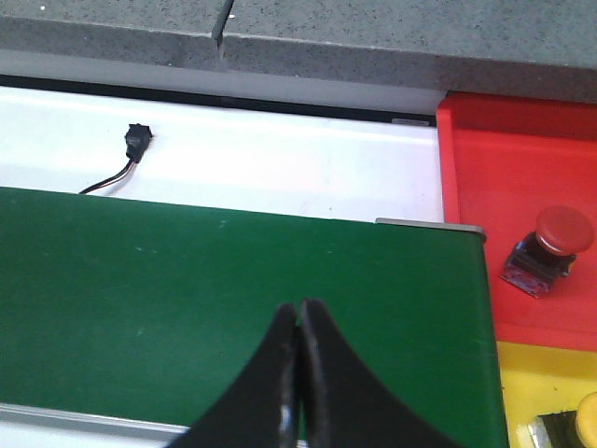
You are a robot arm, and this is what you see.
<question>Does moving the yellow cap located at <588, 408> to where the red tray located at <519, 158> is mean moving it farther from the camera or closer to the camera?</question>
<answer>farther</answer>
<question>In the camera image, which side of the gripper is the red tray located at <519, 158> on: left or right?</question>
<answer>right</answer>
<question>Would a straight-line move of 0.13 metres from the gripper's fingertips be too short to reach the red button?</question>
<answer>yes</answer>
<question>To get to the red button, what vertical direction in the photo does the yellow cap located at <588, 408> need to move in?</question>
<answer>up</answer>
<question>Would shifting the yellow cap located at <588, 408> to the right be the way to align it with the stationary gripper?</question>
<answer>no</answer>
<question>is the red tray located at <519, 158> down or up from the yellow cap located at <588, 408> in the frame</question>
<answer>up</answer>
